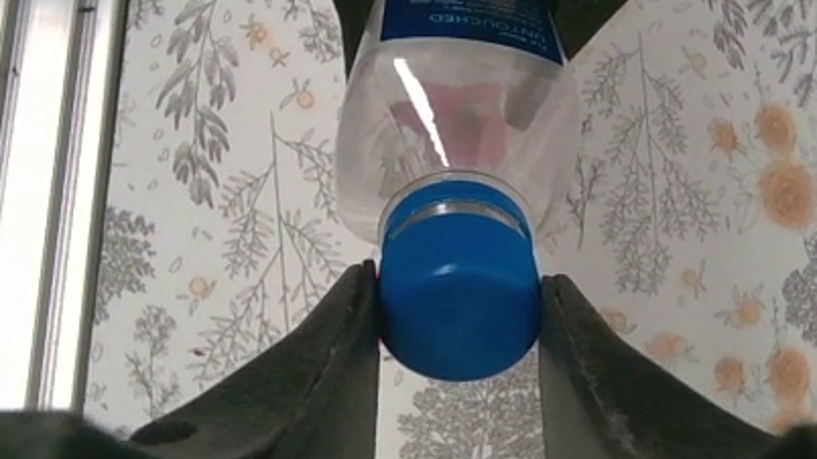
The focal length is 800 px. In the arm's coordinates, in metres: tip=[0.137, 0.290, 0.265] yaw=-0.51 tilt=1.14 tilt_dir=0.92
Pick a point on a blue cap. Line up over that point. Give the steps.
Blue cap: pixel (458, 267)
Going straight down, the gripper lands at: (464, 290)
Error right in the picture ≈ -0.005 m
Error up in the picture ≈ 0.002 m
Picture right, in the arm's axes = (cos(yaw), sin(yaw)) = (cos(-0.51), sin(-0.51)) = (0.873, -0.488)
Picture up, in the arm's axes = (-sin(yaw), cos(yaw)) = (0.488, 0.873)
Move = error right × picture right + error up × picture up = -0.005 × (0.873, -0.488) + 0.002 × (0.488, 0.873) = (-0.003, 0.004) m
Goal = tip + move = (0.137, 0.290) + (-0.003, 0.004) = (0.134, 0.294) m
Distance to move = √((-0.003)² + 0.004²) = 0.005 m
Lined up already (within 0.02 m)? 0.005 < 0.02, so yes
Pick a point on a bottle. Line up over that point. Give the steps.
Bottle: pixel (458, 128)
Going straight down, the gripper lands at: (464, 290)
Error right in the picture ≈ 0.001 m
Error up in the picture ≈ 0.034 m
Picture right, in the arm's axes = (cos(yaw), sin(yaw)) = (cos(-0.51), sin(-0.51)) = (0.873, -0.488)
Picture up, in the arm's axes = (-sin(yaw), cos(yaw)) = (0.488, 0.873)
Move = error right × picture right + error up × picture up = 0.001 × (0.873, -0.488) + 0.034 × (0.488, 0.873) = (0.017, 0.029) m
Goal = tip + move = (0.137, 0.290) + (0.017, 0.029) = (0.154, 0.319) m
Distance to move = √(0.017² + 0.029²) = 0.034 m
Lined up already (within 0.02 m)? 0.034 ≥ 0.02, so no
